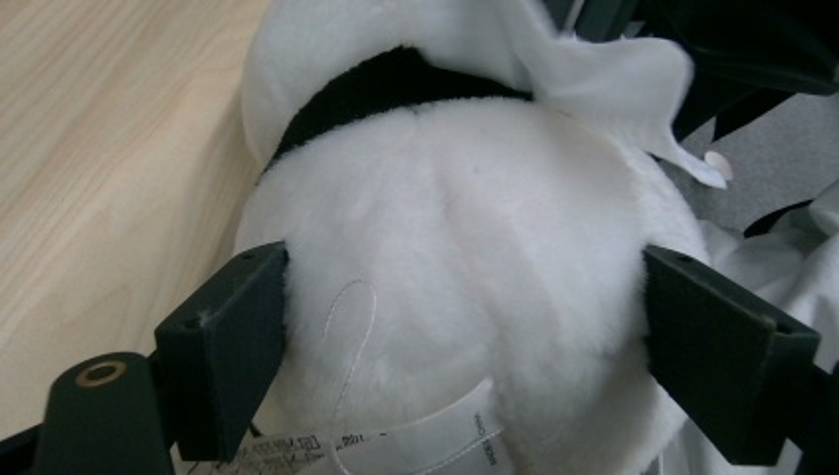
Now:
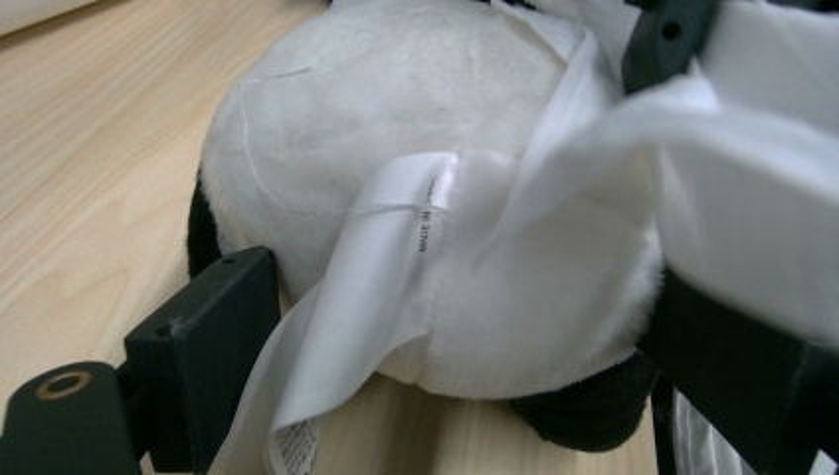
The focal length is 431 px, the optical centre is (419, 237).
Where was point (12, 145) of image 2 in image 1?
out of view
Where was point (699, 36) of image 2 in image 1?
moved
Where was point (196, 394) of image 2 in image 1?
on the gripper
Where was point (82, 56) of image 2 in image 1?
[29, 34]
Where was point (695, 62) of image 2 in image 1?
moved
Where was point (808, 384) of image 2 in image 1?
on the gripper
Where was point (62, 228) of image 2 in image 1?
[50, 246]
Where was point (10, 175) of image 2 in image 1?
out of view
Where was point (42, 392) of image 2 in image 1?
on the gripper
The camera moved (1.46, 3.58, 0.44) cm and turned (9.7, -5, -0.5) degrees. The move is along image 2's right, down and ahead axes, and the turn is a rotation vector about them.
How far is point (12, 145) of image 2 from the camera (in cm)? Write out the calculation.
Same point in image 1: out of view, so can't triangulate
Estimated depth ≈ 19.1 cm
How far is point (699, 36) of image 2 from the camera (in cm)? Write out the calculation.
Same point in image 1: it moved, so can't triangulate
Estimated depth ≈ 7.5 cm
